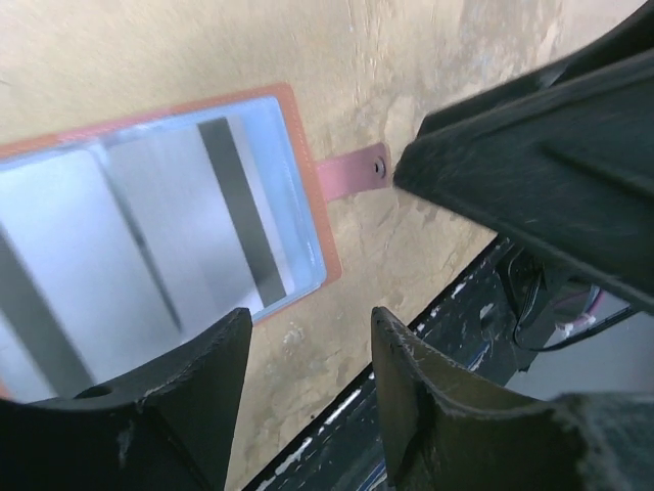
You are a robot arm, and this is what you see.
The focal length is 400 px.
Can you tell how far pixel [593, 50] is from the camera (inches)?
Pixel [593, 50] sits about 5.6 inches away.
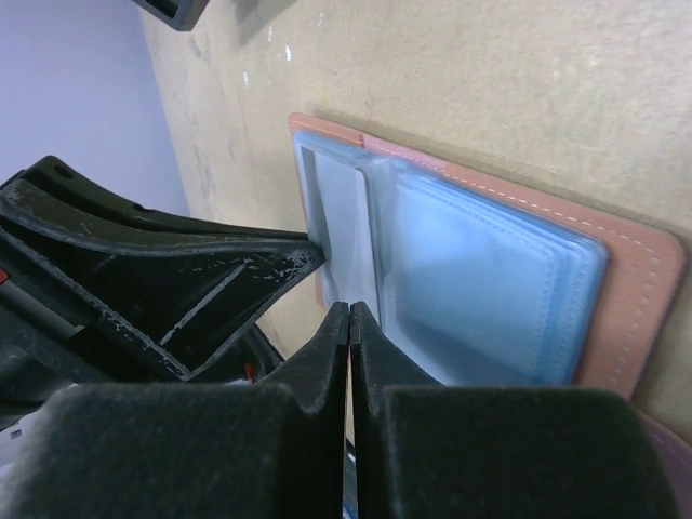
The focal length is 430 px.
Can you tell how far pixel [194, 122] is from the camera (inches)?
Pixel [194, 122] sits about 16.9 inches away.
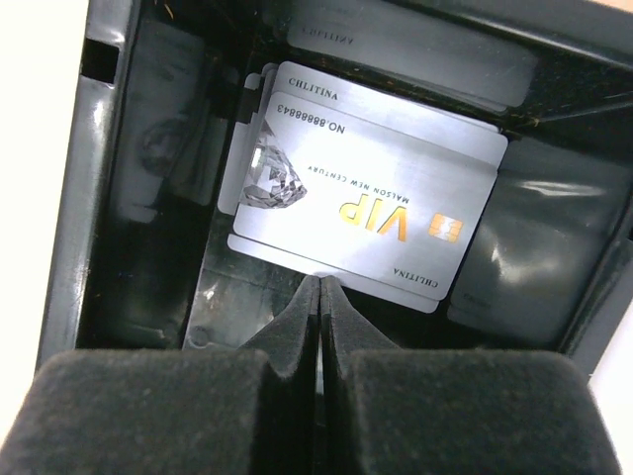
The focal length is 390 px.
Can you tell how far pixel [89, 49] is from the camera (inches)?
Pixel [89, 49] sits about 3.0 inches away.
